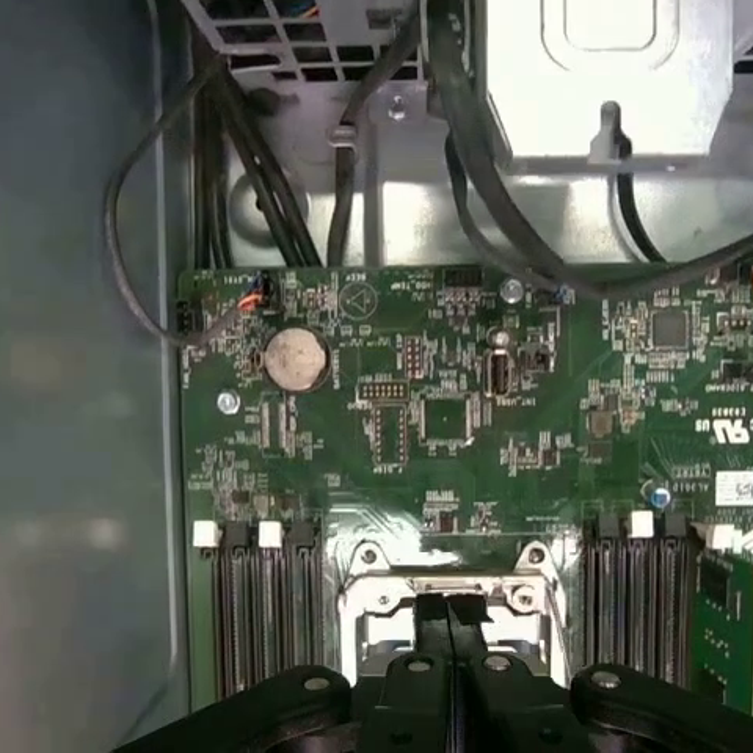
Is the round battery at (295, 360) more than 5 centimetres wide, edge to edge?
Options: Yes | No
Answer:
No
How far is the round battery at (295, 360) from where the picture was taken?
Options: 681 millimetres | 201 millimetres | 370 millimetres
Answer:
201 millimetres
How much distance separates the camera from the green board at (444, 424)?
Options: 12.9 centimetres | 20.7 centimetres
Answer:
20.7 centimetres
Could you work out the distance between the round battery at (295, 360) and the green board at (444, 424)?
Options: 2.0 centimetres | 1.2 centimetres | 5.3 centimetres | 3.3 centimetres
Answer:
5.3 centimetres
